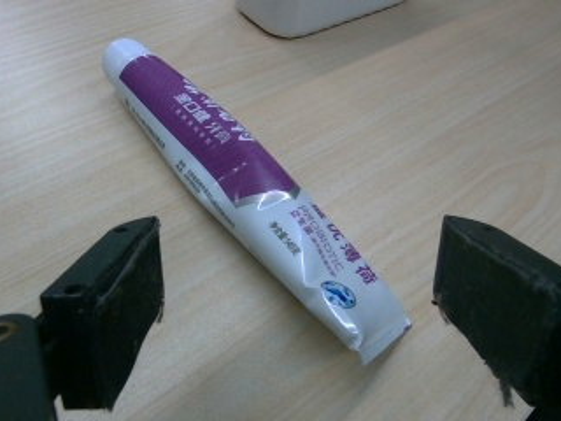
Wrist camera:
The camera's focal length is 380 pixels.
Question: What's the length of the vector from the spot at (519, 137) to the spot at (461, 60)? In inches, please. Just the number.
Answer: 3.1

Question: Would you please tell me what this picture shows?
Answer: A white and purple toothpaste tube lies on a light wooden-looking table between two dark gripper fingers, with part of a white object behind it.

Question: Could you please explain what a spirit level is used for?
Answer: A spirit level is used to check whether a surface is perfectly horizontal or vertical.

Question: Depth of the toothpaste @ (249, 176) from the viewer? In inches, please. Just the number.
Answer: 6.1

Question: Of the spot at (249, 221) and the spot at (461, 60), which has the smaller depth?
Answer: spot at (249, 221)

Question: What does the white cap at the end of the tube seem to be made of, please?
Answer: Plastic

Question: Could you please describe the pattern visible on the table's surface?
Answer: Light wood grain

Question: Taking depth into account, what's the distance between the toothpaste @ (249, 176) and the spot at (249, 221)? In inches, please. Just the number.
Answer: 0.8

